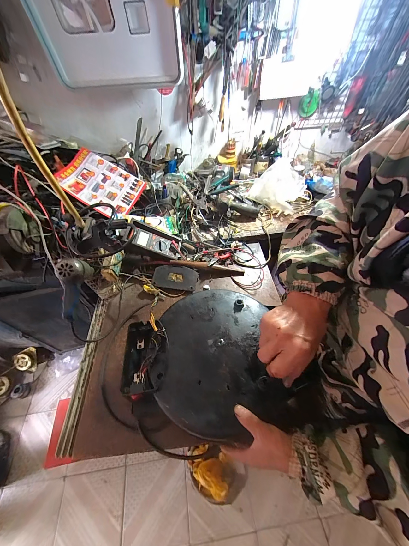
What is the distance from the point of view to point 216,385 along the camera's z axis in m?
0.401

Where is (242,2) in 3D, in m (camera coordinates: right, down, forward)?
(0.129, -0.925, 0.673)

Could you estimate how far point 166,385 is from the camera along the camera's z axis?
15.74 inches

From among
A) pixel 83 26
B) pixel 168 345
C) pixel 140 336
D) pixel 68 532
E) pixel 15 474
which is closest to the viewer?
pixel 168 345

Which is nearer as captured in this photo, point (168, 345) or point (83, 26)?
point (168, 345)

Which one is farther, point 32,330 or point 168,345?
point 32,330

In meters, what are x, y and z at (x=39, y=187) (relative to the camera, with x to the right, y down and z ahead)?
(-0.621, -0.319, 0.738)

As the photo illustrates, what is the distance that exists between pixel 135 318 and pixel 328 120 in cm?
132.4

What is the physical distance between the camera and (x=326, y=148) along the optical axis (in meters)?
1.101

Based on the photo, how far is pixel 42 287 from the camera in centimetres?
75.1

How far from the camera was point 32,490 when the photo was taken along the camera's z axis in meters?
0.901

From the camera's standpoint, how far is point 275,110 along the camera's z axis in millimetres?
944

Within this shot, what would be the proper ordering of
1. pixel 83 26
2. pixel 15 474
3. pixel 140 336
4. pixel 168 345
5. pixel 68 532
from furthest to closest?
pixel 15 474
pixel 68 532
pixel 83 26
pixel 140 336
pixel 168 345

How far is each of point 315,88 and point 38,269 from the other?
1.382m

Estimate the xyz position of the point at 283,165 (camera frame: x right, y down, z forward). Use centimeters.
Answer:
(35.7, -48.3, 88.3)

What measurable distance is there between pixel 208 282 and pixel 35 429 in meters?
1.268

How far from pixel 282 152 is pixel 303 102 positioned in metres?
0.206

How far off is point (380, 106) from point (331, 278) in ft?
3.720

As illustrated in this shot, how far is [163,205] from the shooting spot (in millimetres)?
878

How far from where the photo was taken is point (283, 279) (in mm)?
354

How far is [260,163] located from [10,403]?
1.923m

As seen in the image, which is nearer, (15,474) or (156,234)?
(156,234)

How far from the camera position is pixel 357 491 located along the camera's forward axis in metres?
0.258
